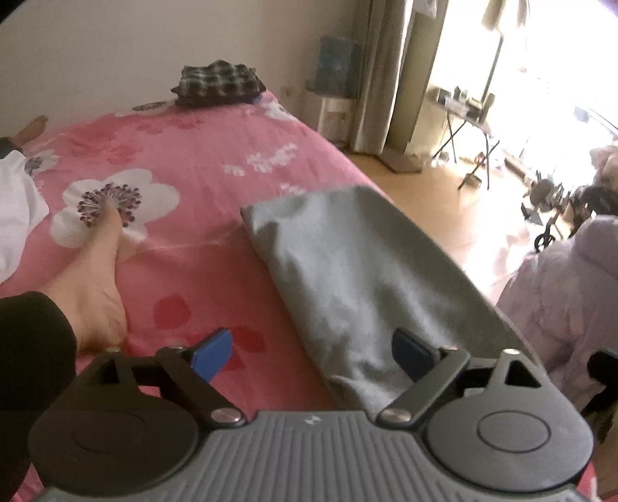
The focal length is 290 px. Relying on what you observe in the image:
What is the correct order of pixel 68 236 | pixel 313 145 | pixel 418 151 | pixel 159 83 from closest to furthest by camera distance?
1. pixel 68 236
2. pixel 313 145
3. pixel 159 83
4. pixel 418 151

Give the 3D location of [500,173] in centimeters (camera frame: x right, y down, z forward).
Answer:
(173.6, -81.9, 216.2)

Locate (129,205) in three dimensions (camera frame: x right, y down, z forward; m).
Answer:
(-0.290, -0.092, 0.395)

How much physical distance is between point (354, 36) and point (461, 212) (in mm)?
1302

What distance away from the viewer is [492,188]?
191.7cm

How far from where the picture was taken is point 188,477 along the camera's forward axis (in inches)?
1.68

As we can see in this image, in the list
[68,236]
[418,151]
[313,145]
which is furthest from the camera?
[418,151]

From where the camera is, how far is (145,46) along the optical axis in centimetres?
102.4

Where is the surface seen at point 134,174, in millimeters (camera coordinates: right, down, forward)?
(-330, -166, 457)

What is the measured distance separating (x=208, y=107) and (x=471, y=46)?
1.905 m

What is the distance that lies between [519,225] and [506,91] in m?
1.270

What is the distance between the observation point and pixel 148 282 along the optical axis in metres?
0.305

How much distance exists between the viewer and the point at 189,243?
1.178ft

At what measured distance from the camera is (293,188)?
46.9cm

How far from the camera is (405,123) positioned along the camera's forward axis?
1.788m

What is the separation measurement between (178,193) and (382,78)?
5.042 feet

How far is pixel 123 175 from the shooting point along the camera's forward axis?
17.77 inches

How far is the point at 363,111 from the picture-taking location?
5.182 ft

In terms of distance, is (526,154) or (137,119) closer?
(137,119)

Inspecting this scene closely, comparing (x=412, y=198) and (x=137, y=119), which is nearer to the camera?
(x=137, y=119)

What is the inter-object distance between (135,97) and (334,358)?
171.4 cm

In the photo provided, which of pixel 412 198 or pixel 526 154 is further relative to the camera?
pixel 526 154

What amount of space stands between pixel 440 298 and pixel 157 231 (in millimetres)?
376
